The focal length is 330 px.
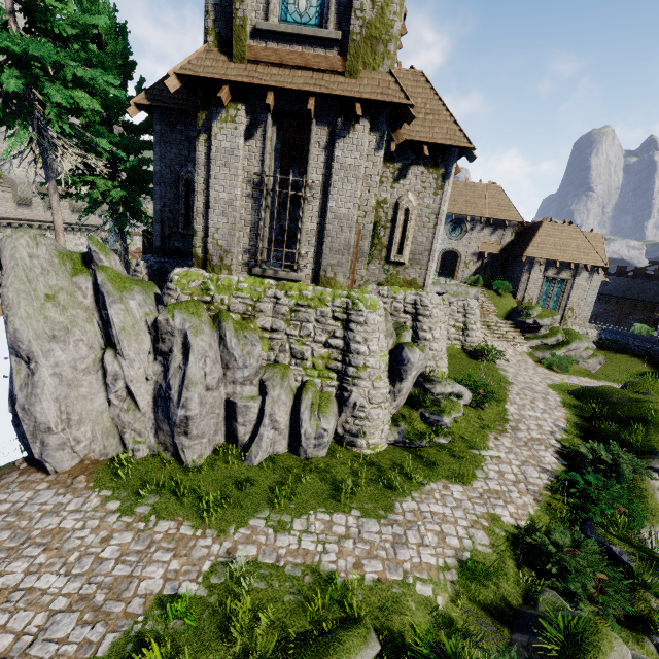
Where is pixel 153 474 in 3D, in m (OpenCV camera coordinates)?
(-4.67, 3.85, 8.77)

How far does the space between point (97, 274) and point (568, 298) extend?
33.8m

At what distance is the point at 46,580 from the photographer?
6398 millimetres

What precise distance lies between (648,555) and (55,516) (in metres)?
14.2

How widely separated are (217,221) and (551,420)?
49.9 ft

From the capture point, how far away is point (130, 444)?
31.4ft

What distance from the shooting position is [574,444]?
478 inches

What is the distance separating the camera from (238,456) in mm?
9625

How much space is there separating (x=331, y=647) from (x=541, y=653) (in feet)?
13.1

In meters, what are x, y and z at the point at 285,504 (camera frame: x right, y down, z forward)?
(-1.14, 4.53, 8.55)

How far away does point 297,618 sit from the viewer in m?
6.04

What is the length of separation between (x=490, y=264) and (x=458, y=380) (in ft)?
68.3

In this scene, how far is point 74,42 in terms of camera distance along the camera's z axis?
10266mm

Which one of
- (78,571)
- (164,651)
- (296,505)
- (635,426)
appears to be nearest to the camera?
(164,651)

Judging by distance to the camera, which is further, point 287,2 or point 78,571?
point 287,2

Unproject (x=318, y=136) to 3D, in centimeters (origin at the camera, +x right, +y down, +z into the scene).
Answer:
(-34, -606, 1034)

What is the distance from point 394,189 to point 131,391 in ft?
39.3

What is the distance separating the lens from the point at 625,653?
5.99 m

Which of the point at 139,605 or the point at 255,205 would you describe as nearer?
the point at 139,605

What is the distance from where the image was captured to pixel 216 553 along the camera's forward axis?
708cm

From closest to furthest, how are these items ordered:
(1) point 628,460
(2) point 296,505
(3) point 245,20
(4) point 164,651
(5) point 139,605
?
1. (4) point 164,651
2. (5) point 139,605
3. (2) point 296,505
4. (3) point 245,20
5. (1) point 628,460

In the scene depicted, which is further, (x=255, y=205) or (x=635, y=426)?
(x=635, y=426)

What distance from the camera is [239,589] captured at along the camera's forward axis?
6.41 meters
